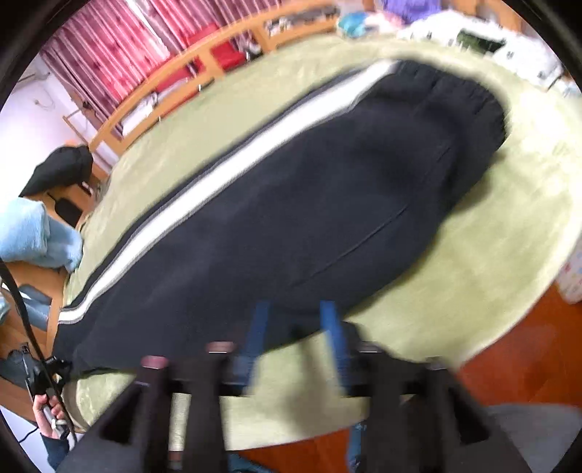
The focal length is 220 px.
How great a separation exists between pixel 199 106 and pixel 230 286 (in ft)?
2.753

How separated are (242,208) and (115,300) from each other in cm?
26.3

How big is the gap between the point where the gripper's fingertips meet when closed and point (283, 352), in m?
0.051

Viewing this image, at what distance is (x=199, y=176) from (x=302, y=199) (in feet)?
0.605

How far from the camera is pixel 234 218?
0.203 meters

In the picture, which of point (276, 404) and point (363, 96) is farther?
point (363, 96)

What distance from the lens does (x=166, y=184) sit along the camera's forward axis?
405 mm

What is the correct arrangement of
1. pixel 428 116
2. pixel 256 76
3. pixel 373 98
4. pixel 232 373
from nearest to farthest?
1. pixel 232 373
2. pixel 428 116
3. pixel 373 98
4. pixel 256 76

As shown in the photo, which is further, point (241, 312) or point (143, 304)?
point (143, 304)

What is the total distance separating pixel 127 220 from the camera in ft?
1.379

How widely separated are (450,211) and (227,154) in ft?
0.896

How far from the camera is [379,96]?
7.55 inches

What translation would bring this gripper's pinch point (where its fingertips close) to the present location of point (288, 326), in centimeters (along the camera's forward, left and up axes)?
(2.6, 0.6, -2.0)

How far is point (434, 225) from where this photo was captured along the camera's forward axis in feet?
0.456

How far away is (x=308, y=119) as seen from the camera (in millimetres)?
234

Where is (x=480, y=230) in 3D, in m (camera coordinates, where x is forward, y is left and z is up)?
(0.137, -0.150, 0.015)

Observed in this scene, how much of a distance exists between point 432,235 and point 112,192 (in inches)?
40.44

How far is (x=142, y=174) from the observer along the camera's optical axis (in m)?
0.552

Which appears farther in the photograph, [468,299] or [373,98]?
[373,98]

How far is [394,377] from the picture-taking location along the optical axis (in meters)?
0.061

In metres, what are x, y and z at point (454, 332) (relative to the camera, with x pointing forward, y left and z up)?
(0.117, -0.107, -0.057)

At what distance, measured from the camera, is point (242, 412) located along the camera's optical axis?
143 millimetres

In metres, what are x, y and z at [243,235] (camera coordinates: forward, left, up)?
(0.188, 0.045, 0.011)

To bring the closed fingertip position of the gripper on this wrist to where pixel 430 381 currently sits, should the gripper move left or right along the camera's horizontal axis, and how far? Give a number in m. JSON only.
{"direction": "right", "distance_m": 0.045}

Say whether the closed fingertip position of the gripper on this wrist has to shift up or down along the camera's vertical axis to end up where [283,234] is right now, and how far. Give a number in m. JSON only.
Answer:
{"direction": "up", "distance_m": 0.047}

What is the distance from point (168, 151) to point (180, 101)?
22.20 inches

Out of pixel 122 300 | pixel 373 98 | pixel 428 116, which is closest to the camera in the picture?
pixel 428 116
